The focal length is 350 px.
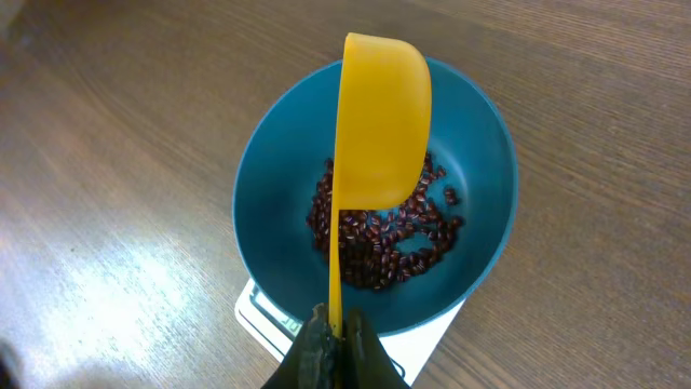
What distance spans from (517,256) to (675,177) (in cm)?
11.4

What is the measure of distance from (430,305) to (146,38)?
0.521 metres

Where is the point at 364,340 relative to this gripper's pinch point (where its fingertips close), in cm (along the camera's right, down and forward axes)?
(0.5, -0.5, -2.4)

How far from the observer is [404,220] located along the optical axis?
0.808ft

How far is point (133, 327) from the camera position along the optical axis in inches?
14.17

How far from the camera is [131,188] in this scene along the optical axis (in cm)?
41.7

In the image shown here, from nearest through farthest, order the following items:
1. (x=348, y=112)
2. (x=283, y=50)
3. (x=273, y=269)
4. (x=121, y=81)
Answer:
(x=348, y=112) → (x=273, y=269) → (x=283, y=50) → (x=121, y=81)

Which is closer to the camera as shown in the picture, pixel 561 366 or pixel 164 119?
pixel 561 366

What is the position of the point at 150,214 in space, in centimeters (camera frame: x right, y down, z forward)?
(-21.7, 2.3, 39.4)

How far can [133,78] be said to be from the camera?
18.71 inches

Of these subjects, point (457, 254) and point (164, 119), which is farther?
point (164, 119)

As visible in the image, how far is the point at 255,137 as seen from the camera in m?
0.238

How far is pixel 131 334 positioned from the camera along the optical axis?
0.358 m

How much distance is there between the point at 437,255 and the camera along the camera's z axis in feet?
0.772

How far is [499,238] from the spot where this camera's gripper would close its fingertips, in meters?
0.110

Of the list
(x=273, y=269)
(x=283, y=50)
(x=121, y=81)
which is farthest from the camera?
(x=121, y=81)

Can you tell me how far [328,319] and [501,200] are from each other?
0.137 meters

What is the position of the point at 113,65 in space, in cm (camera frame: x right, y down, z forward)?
(-33.0, -18.5, 50.1)

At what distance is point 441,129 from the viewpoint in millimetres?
241

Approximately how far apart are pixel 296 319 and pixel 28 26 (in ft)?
2.570

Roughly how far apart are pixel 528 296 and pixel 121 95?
0.530 meters

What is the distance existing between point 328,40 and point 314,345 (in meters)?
0.360

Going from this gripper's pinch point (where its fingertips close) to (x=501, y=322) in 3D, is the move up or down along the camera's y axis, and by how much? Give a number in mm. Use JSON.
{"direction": "down", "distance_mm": 56}

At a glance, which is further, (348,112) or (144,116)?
(144,116)

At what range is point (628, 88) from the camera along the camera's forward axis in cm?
26.0

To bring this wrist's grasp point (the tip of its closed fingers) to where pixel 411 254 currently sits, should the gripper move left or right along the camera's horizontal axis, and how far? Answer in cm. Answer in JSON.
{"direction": "right", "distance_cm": 4.7}

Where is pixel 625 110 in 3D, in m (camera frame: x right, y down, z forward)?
(0.209, -0.061, 0.256)
